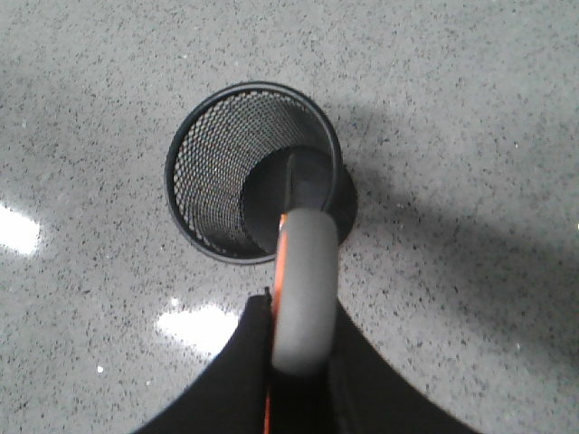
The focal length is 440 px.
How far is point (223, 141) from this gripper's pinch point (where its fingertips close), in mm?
156

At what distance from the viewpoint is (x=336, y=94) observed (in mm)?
314

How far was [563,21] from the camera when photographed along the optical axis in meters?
0.29

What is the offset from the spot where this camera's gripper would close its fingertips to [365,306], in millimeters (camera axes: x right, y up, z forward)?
(46, -32, 166)

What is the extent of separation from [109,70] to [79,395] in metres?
0.25

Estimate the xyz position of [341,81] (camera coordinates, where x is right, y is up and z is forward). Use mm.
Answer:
(34, 89, 315)

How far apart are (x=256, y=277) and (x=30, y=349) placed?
0.604ft

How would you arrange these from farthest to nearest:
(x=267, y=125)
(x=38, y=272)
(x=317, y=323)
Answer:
(x=38, y=272) > (x=267, y=125) > (x=317, y=323)

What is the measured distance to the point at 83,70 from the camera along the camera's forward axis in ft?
1.22

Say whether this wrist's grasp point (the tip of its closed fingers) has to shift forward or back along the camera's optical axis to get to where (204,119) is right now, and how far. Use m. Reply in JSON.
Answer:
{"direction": "forward", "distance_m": 0.116}

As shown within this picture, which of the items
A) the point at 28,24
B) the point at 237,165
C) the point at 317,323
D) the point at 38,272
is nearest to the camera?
the point at 317,323

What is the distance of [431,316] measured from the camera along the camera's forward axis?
273mm

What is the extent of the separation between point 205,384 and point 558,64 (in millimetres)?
302

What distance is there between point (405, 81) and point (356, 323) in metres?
0.17

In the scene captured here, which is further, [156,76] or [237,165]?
[156,76]

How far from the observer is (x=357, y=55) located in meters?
0.32

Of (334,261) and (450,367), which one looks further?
(450,367)

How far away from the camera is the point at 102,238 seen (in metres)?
0.34

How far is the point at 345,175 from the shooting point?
11.51 inches

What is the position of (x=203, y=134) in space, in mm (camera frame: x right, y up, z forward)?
(-48, 39, 236)

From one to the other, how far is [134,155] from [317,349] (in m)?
0.30

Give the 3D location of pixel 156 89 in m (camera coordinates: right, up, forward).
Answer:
(-0.108, 0.093, 0.350)

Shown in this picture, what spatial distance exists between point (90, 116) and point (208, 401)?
0.34 metres

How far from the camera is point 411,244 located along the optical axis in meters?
0.28

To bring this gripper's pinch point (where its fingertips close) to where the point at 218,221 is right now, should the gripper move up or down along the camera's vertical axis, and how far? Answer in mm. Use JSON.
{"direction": "up", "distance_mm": 23}

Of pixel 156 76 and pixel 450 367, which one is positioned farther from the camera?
pixel 156 76

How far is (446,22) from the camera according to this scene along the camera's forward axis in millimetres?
305
